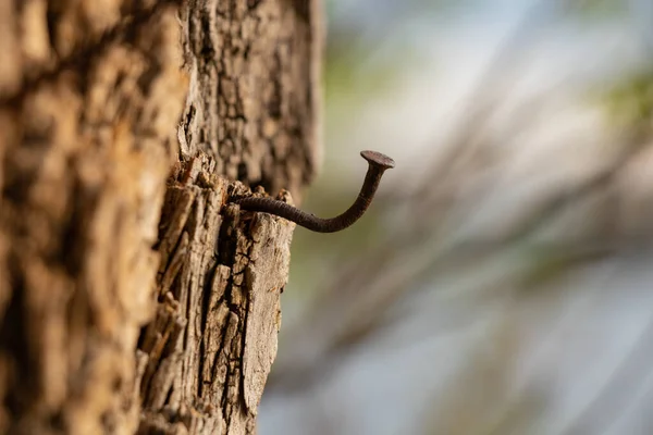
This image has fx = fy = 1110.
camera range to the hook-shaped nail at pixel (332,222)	30.0 centimeters
